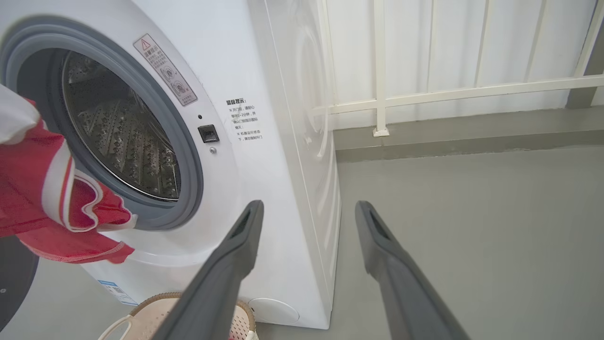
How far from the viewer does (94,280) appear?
81.4cm

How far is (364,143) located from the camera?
3.779 feet

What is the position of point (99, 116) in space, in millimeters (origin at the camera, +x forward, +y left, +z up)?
(586, 524, 192)

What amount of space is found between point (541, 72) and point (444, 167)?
628 mm

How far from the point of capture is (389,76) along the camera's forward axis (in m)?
1.127

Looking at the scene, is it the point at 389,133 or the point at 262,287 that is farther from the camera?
the point at 389,133

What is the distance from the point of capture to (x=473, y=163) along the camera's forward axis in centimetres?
97.7

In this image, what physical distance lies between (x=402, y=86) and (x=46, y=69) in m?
1.251

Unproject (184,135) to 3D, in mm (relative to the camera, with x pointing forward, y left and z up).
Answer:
(310, 158, 74)

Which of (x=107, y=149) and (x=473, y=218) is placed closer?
(x=107, y=149)

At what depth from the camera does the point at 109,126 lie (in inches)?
24.35

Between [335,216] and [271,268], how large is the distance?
342mm

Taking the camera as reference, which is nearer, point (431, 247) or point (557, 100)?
point (431, 247)

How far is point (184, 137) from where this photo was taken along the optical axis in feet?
1.024

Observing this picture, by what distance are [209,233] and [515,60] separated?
4.628ft

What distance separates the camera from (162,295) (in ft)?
1.693

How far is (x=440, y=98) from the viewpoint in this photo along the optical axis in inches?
42.68
